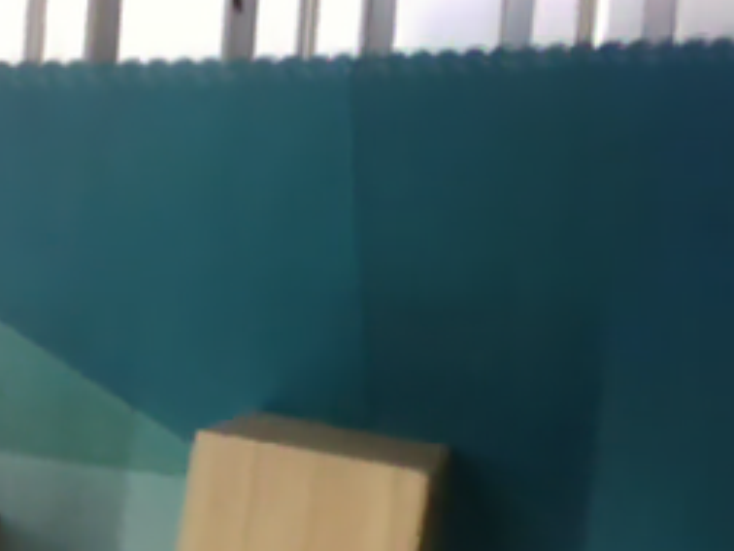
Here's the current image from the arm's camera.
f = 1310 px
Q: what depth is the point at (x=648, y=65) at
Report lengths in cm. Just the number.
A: 36.8
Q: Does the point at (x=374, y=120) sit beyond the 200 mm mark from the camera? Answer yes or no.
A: Yes
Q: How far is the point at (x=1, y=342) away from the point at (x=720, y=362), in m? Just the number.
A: 0.206
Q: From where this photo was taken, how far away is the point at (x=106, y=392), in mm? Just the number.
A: 384
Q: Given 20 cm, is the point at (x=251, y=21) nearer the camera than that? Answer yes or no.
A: No
